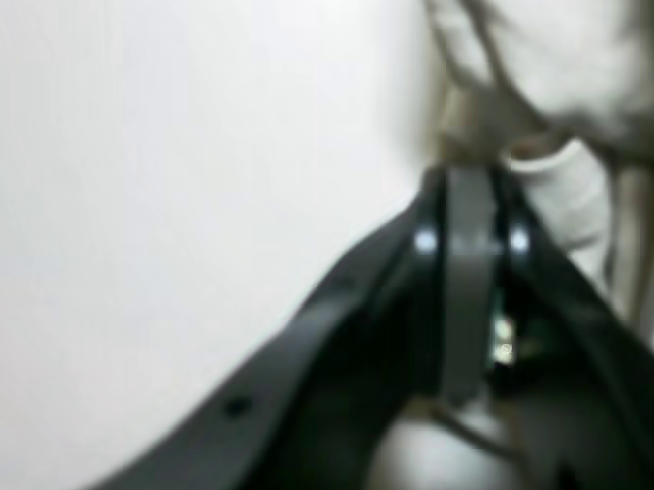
Prompt: Find out if pixel (413, 79) is farther than 6 centimetres from the camera
Write 1 for yes and 0 for no.
Response: 1

Prompt: Tell me the distance between the camera and pixel (309, 142). Use cm. Roughly is fine. Write numbers in words.
Response: Eleven centimetres.

Prompt: what is distance of pixel (407, 111) to the camera
Use cm. Roughly is fine. Write numbers in words.
Response: Ten centimetres.

Prompt: Tell me the distance between the camera and pixel (184, 215). Use cm. Roughly is fine. Write numbers in words.
Response: Eleven centimetres.

